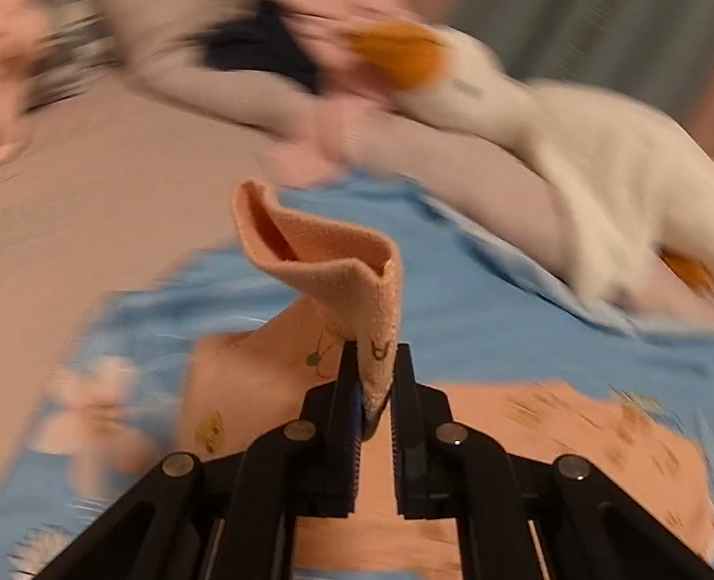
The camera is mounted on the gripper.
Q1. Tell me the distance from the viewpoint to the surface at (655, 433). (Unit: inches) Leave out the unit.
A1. 13.1

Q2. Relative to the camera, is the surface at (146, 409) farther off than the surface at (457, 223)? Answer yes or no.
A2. No

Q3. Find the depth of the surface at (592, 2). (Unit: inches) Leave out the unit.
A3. 29.3

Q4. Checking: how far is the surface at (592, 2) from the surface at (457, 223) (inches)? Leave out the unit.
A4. 37.9

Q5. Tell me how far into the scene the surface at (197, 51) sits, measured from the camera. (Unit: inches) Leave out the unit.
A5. 17.2

